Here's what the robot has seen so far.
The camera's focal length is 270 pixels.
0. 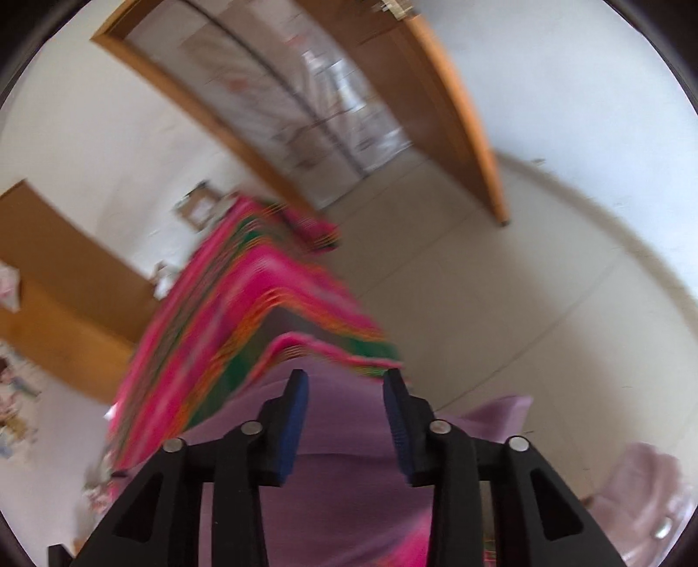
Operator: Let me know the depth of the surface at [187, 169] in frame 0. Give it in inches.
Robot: 41.9 inches
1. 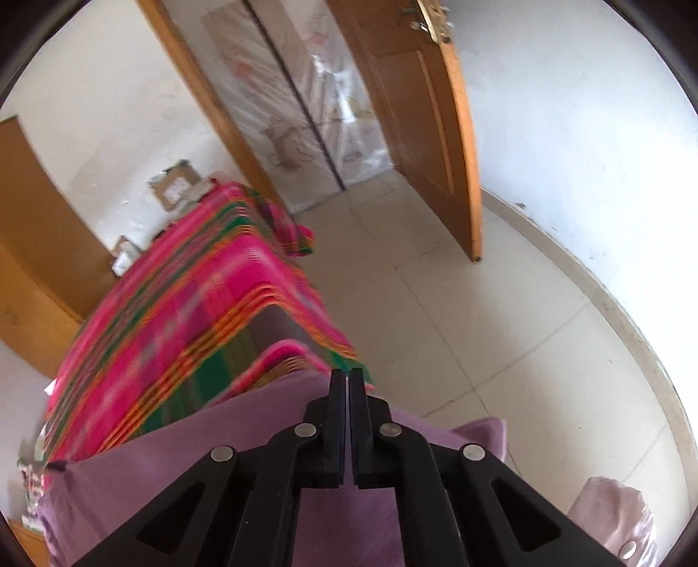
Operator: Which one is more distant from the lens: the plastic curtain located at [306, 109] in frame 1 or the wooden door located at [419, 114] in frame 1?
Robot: The plastic curtain
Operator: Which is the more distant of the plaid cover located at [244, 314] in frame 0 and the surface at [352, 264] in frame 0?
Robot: The surface at [352, 264] in frame 0
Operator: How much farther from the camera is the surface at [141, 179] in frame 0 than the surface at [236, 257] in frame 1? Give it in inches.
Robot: 29.5 inches
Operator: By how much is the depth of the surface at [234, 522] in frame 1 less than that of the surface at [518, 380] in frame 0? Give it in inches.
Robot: 22.7 inches
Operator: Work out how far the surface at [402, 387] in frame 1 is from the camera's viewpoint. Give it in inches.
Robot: 31.6 inches
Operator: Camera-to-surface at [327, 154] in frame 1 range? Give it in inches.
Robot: 58.7 inches
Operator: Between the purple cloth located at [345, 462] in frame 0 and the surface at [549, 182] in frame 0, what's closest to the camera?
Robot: The purple cloth located at [345, 462] in frame 0
